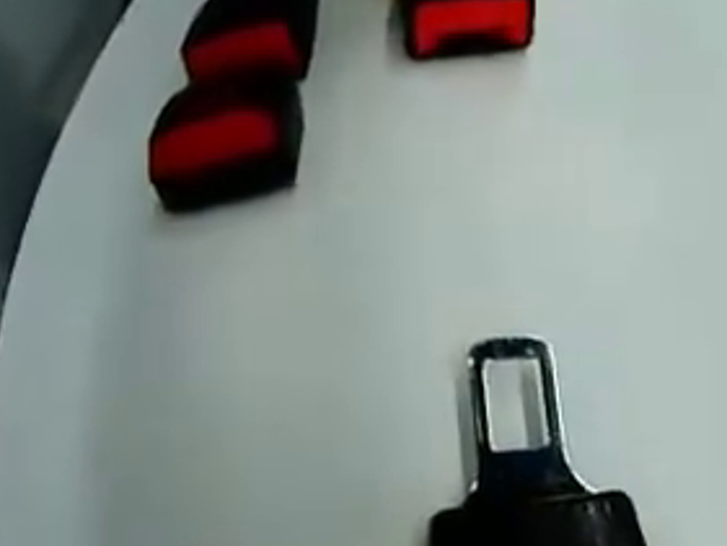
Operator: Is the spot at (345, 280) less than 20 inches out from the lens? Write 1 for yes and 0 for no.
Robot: 1
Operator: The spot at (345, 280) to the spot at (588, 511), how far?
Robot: approximately 4.1 inches
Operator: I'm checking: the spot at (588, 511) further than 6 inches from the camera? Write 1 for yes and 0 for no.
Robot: 0
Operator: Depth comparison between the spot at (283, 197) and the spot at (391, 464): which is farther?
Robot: the spot at (283, 197)
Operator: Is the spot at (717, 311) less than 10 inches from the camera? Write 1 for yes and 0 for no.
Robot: 1
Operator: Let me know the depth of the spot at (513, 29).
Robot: approximately 8.1 inches
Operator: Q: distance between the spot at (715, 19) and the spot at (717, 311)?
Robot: approximately 7.0 inches
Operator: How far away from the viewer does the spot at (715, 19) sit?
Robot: approximately 8.7 inches
